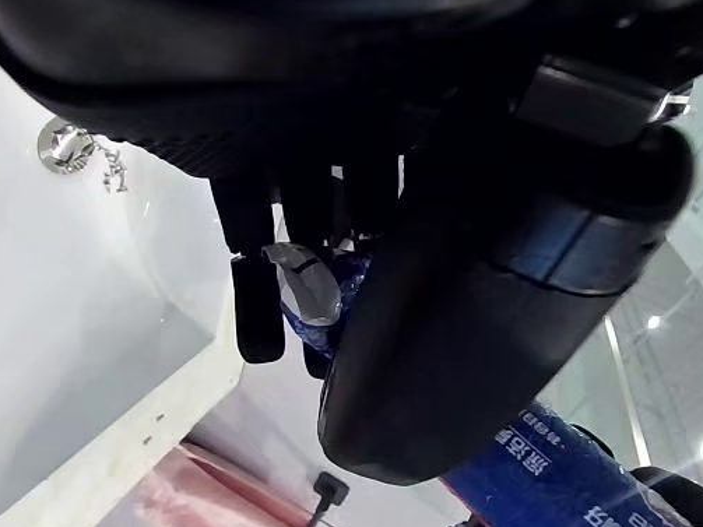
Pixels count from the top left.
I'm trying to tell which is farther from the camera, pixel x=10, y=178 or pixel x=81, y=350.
Out of pixel x=10, y=178 and pixel x=81, y=350, the one further from the camera is pixel x=81, y=350.

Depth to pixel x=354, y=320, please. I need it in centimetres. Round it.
Relative to the camera, pixel x=354, y=320 sits at a depth of 6 cm.

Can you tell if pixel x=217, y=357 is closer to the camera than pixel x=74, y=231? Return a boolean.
false

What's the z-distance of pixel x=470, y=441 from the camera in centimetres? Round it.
In camera coordinates, pixel x=470, y=441 has a depth of 6 cm.

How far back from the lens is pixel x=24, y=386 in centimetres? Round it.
The distance from the camera to pixel x=24, y=386 is 37 cm.

